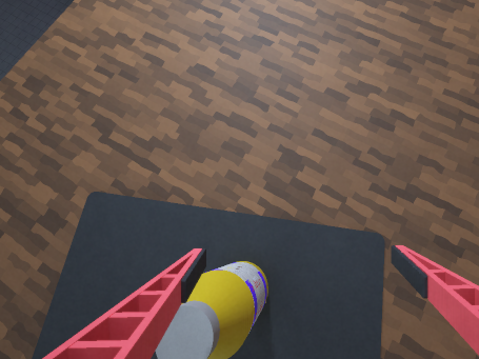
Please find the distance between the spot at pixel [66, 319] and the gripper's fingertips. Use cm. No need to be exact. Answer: 30
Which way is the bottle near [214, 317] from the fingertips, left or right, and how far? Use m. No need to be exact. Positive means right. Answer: -0.04
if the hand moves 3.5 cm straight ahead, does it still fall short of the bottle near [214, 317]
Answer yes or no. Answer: no
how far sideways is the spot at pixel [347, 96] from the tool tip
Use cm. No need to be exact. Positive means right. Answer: +7
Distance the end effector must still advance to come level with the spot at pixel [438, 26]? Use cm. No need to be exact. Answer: 24
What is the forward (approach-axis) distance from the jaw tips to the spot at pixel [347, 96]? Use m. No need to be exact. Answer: 0.22
